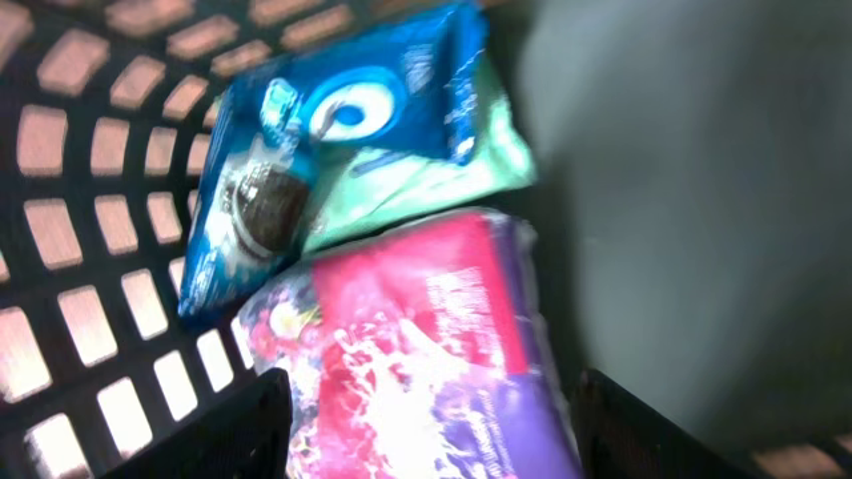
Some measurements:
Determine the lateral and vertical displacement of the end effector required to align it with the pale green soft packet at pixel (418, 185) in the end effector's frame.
Move the gripper 0.4 centimeters to the left and 1.0 centimeters up.
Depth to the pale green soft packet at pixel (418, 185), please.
The camera is 19.2 centimeters from the pale green soft packet at pixel (418, 185).
